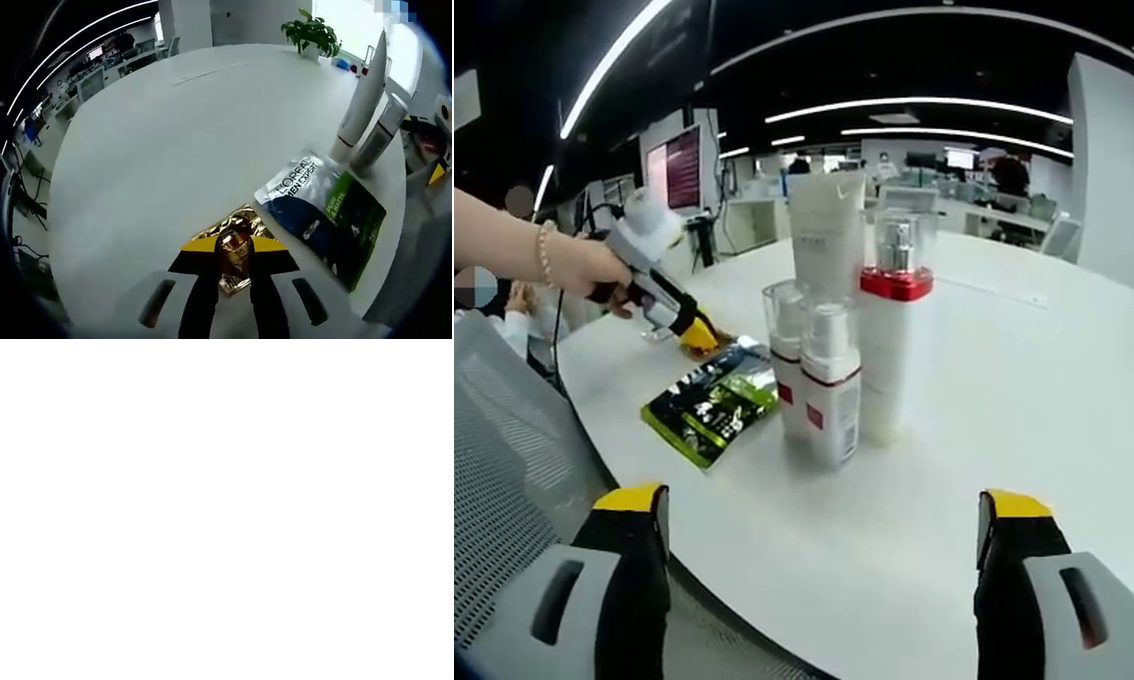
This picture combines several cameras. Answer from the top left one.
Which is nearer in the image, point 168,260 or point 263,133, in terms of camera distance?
point 168,260

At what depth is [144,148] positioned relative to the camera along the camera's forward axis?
0.200 meters

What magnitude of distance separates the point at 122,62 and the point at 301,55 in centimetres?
237.6

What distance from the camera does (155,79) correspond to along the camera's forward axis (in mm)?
403

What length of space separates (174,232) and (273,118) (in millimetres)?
214

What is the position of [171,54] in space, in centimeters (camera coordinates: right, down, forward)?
(-66.6, -133.3, 126.1)

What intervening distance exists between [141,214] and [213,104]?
21.9cm

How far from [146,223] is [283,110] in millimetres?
266

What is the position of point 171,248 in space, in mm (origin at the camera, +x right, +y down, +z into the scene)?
(-55, 74, 120)

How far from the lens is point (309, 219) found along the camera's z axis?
0.411ft

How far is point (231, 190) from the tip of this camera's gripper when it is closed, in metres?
0.042

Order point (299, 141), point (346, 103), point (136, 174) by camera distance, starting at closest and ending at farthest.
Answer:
point (136, 174) < point (299, 141) < point (346, 103)

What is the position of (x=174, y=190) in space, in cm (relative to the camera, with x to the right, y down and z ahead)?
(-6.0, 2.3, 15.7)

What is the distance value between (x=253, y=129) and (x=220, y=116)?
60 mm

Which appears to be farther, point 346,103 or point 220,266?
point 346,103

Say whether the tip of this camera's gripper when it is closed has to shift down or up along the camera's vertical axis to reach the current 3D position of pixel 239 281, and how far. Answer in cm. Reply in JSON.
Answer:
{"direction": "down", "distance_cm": 4.0}

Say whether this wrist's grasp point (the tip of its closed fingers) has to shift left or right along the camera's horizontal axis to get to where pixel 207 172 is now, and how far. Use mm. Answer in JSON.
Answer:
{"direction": "left", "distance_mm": 23}

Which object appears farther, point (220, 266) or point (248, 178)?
point (248, 178)

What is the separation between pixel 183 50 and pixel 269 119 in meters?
2.864

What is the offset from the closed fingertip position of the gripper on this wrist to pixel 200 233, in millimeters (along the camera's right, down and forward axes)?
(-24, 8, 4)

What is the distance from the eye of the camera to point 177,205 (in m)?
0.147

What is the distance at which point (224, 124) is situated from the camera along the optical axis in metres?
0.221

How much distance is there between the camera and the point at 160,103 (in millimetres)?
281

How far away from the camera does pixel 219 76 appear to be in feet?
1.159

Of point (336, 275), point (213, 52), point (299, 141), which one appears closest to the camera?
point (336, 275)

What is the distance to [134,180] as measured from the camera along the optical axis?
0.167 metres

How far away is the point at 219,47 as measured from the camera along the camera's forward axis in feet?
2.476
